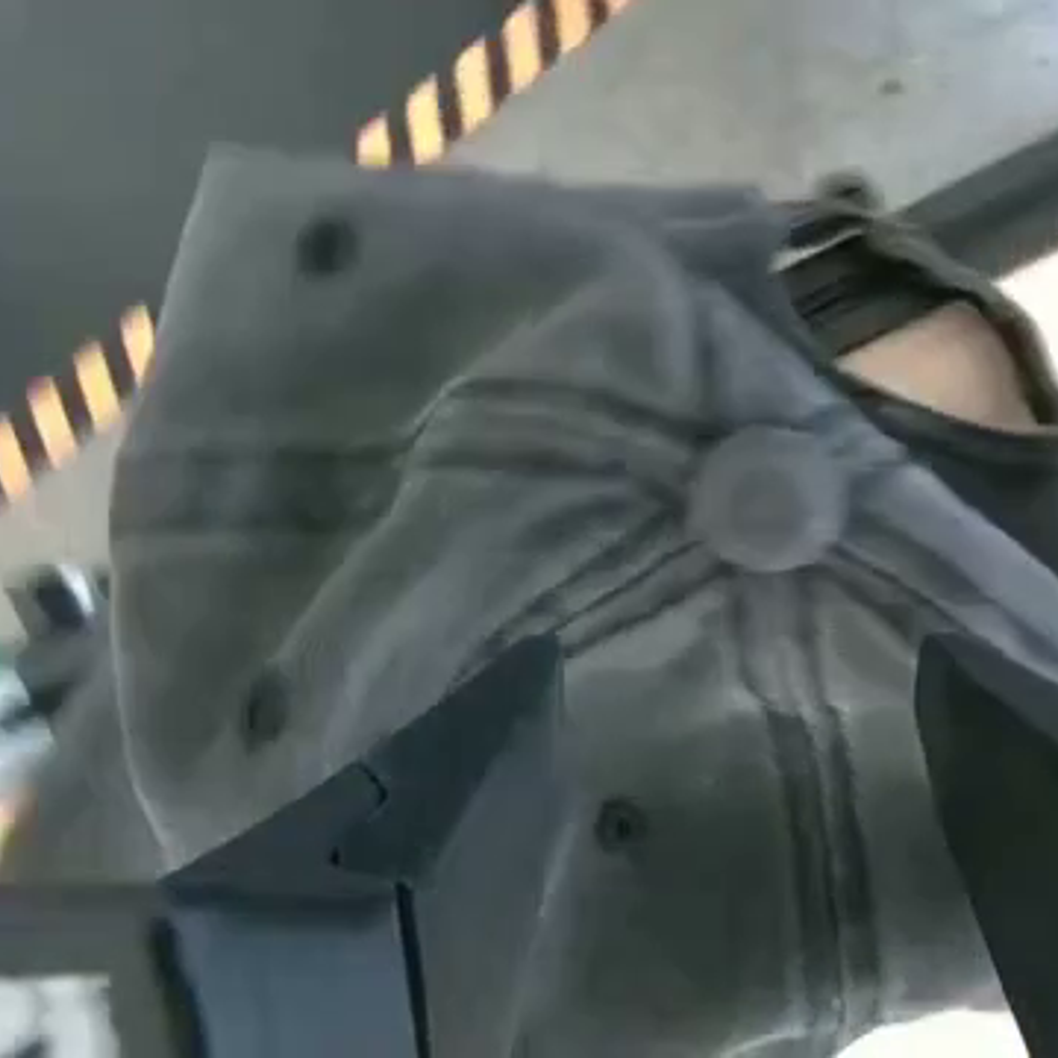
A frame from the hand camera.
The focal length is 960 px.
- Do you know how wide the crown button @ (765, 501) is? Tell me briefly.
- Side to side, the width of the crown button @ (765, 501) is about 2.0 cm.
- Distance of the crown button @ (765, 501) from the lens? Tell me briefly.
- From the lens, the crown button @ (765, 501) is about 12.5 cm away.
- Estimate the real-world distance between the grey cap @ (733, 383) and the crown button @ (765, 501). Tell me briefly.
- A string stretched from the grey cap @ (733, 383) to the crown button @ (765, 501) would measure 1.8 cm.
